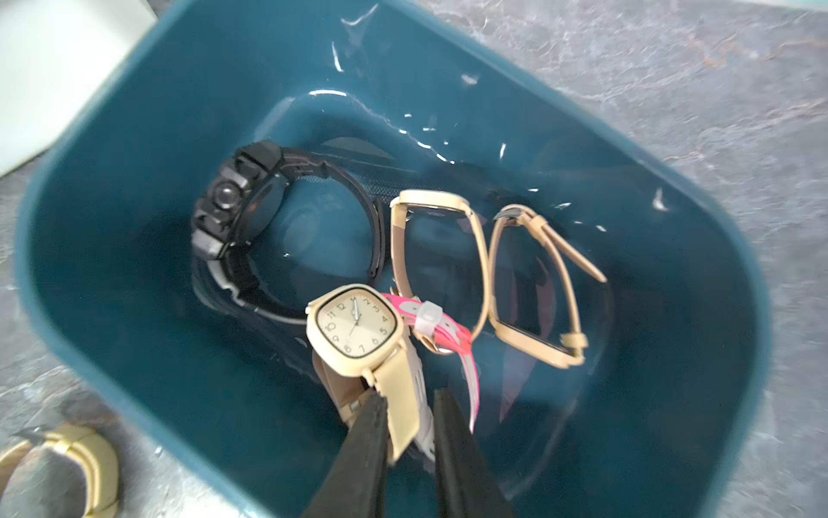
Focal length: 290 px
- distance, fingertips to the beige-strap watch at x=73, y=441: 167 millimeters
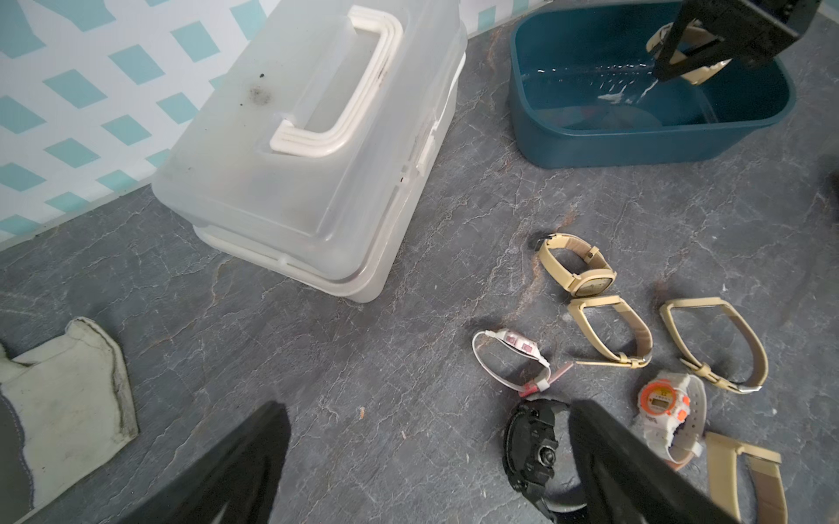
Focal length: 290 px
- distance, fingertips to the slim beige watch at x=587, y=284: 212 millimeters
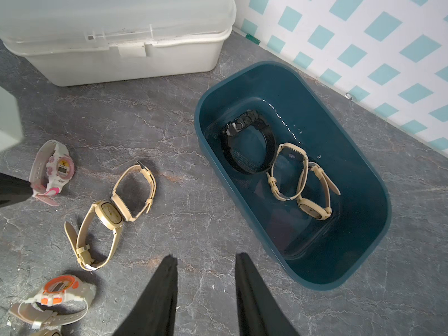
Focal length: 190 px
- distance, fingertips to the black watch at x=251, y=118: 195 millimeters
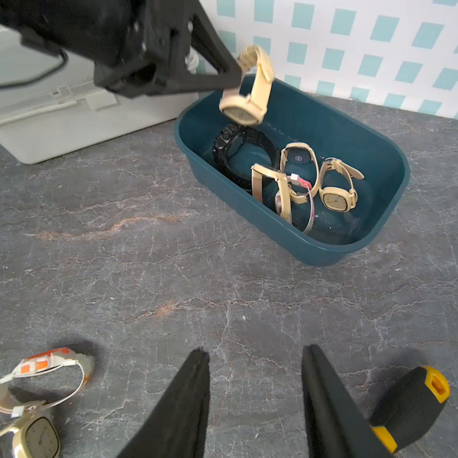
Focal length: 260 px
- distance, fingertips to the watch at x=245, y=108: 185 millimeters
